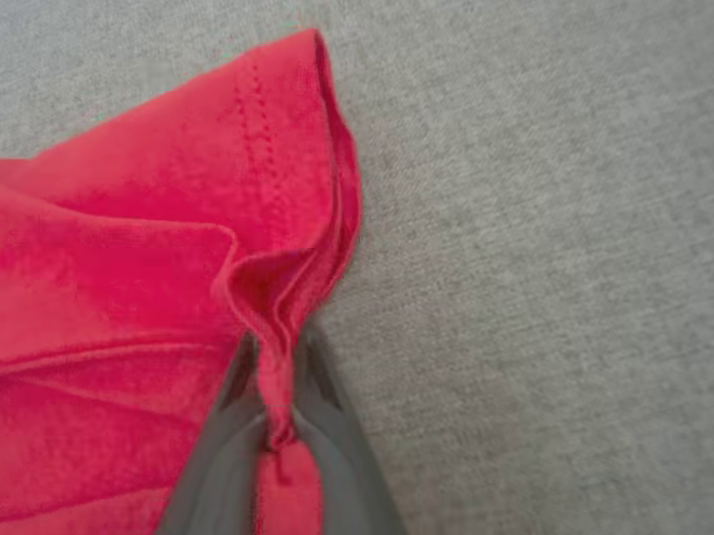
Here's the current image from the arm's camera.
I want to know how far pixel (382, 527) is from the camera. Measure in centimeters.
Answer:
5.8 cm
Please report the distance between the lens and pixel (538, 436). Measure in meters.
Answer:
0.084 m
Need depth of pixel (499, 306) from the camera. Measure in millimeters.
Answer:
94 mm
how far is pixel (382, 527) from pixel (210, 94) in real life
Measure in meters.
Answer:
0.098 m
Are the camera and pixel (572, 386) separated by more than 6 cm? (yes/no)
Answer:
yes
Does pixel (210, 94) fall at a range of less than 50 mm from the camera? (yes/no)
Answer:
no
